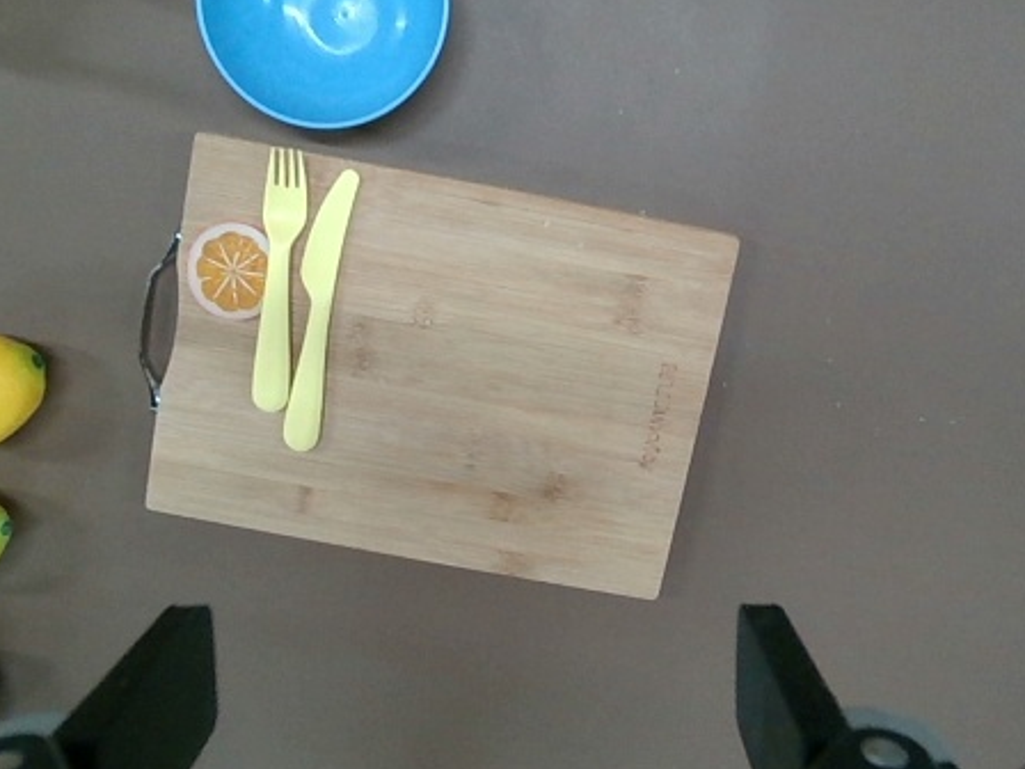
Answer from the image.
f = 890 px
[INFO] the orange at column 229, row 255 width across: 45 millimetres
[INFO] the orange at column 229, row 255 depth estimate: 523 millimetres
